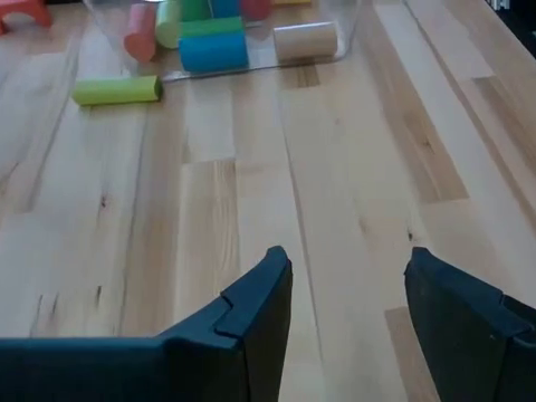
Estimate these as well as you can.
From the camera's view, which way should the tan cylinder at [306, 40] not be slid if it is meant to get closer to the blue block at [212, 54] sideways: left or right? right
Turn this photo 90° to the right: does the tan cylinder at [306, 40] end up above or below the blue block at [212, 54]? below
